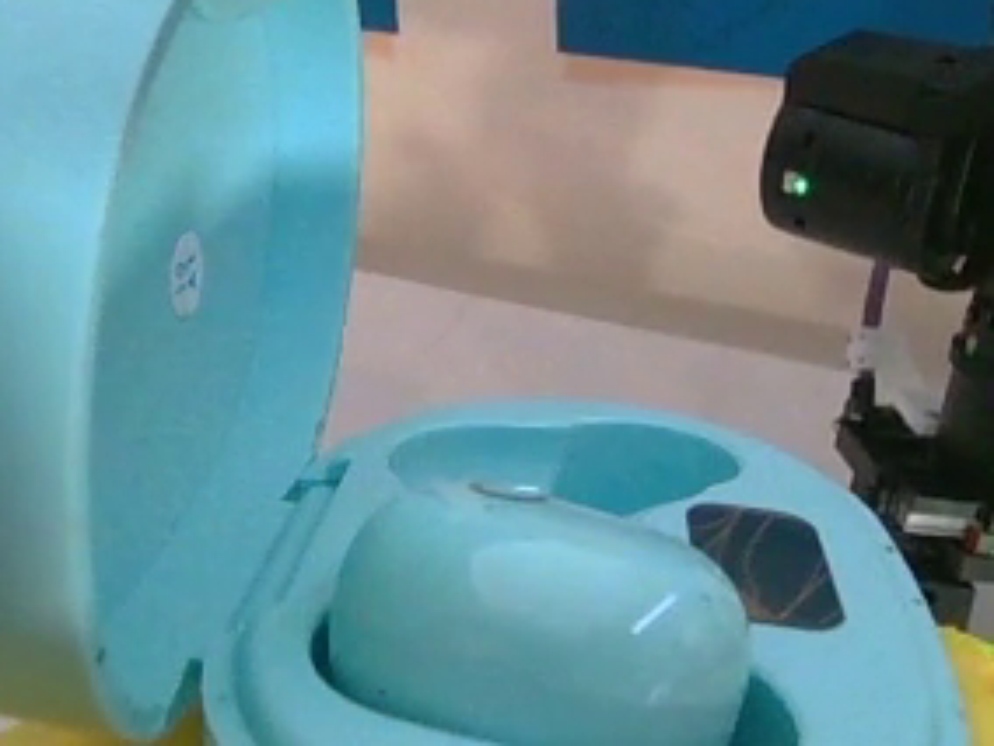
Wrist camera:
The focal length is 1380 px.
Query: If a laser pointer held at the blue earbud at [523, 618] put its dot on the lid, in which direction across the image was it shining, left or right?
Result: Left
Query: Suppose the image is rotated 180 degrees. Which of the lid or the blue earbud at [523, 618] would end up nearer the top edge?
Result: The blue earbud
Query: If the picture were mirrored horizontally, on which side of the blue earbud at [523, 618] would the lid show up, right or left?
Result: Right
